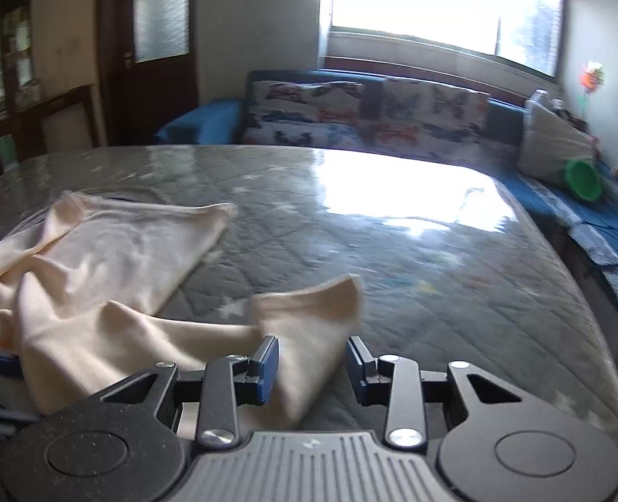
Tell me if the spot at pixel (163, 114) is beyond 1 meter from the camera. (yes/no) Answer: yes
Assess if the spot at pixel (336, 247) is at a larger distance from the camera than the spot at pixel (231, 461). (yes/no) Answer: yes
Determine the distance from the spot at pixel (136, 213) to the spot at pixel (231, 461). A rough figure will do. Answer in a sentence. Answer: In the real scene, the spot at pixel (136, 213) and the spot at pixel (231, 461) are separated by 0.38 meters, point to point.
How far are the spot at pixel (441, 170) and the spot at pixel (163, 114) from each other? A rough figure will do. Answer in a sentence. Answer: Going straight from the spot at pixel (441, 170) to the spot at pixel (163, 114) covers 2.21 meters.
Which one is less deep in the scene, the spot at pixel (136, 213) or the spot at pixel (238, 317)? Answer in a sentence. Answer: Comparing how far the spot at pixel (136, 213) and the spot at pixel (238, 317) are from the camera, the nearer is the spot at pixel (238, 317).
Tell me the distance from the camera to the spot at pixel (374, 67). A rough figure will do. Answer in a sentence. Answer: The spot at pixel (374, 67) has a depth from the camera of 1.91 meters.
